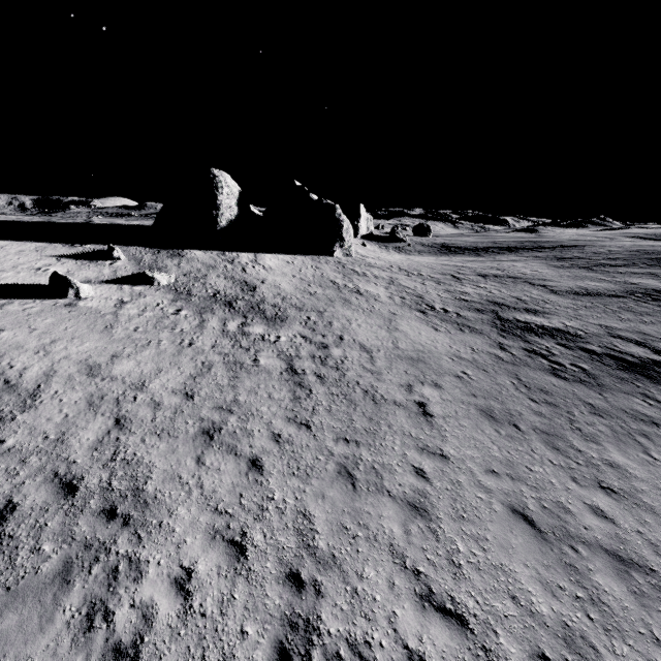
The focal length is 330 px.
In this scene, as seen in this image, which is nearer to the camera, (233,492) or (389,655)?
(389,655)

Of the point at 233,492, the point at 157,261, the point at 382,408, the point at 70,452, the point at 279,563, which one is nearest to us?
the point at 279,563

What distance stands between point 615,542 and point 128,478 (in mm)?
10972

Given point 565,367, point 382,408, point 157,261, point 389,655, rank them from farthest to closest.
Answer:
point 157,261
point 565,367
point 382,408
point 389,655

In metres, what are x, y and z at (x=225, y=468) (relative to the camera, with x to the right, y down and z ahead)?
(-2.66, 3.50, 8.40)

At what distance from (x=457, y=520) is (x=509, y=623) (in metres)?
1.99

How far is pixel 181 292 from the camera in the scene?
66.4 feet

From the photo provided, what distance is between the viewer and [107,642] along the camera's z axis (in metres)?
4.98

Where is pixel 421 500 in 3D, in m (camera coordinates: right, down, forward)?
(2.20, 4.08, 7.95)

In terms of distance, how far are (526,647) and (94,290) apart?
71.3 ft

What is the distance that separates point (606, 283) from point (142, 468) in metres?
38.3

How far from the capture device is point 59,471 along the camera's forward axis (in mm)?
7781

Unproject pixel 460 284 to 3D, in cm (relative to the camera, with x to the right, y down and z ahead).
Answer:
(1170, -415, 2983)

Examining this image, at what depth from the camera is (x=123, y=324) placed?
1534 cm

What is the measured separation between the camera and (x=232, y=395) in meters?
11.5

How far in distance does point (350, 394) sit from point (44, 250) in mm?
23402

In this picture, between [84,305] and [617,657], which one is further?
[84,305]

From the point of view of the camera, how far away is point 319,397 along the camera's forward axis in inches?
468

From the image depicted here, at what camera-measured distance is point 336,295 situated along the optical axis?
77.9 ft

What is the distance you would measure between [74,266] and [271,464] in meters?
19.9

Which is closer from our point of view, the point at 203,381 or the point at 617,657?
the point at 617,657

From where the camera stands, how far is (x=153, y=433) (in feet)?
30.6

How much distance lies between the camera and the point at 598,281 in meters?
31.4
